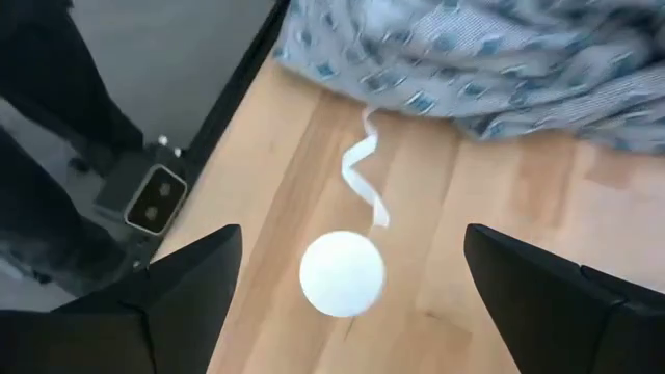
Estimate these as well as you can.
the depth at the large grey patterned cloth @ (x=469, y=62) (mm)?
233 millimetres
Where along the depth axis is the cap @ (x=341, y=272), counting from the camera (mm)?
204 millimetres
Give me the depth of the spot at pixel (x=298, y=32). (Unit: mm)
279 millimetres
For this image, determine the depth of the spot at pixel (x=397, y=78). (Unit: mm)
249 millimetres
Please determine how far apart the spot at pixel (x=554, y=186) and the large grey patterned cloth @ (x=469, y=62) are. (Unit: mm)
119 millimetres
